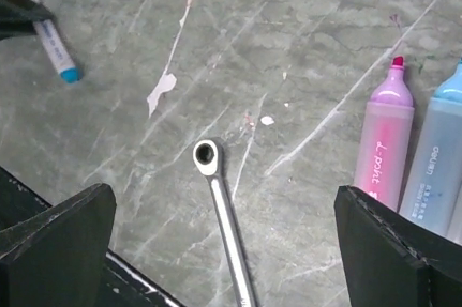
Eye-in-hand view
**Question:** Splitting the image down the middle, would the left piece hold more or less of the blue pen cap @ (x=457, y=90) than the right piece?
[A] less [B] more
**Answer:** A

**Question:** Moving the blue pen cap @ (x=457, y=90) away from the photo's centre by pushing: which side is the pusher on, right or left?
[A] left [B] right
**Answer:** A

